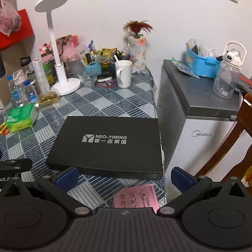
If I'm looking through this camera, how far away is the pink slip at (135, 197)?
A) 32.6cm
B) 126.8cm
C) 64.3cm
A
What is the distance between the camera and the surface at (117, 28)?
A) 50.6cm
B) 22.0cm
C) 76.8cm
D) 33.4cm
C
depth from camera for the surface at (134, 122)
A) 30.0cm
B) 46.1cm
B
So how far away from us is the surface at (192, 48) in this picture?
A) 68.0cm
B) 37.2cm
A
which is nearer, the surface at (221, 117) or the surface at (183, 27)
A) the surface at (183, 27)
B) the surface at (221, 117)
B
